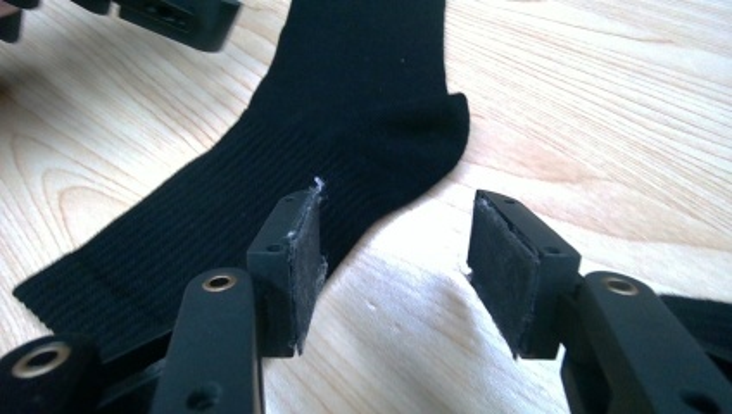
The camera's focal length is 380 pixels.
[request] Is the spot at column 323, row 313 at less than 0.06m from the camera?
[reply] nope
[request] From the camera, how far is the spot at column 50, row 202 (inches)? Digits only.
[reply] 5.6
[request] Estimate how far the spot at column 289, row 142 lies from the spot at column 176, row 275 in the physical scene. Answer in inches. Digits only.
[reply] 2.5
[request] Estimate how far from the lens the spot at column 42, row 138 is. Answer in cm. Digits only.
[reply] 16.1
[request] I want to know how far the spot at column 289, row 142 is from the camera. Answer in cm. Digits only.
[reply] 15.1
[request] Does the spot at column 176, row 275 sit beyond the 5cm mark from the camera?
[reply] yep
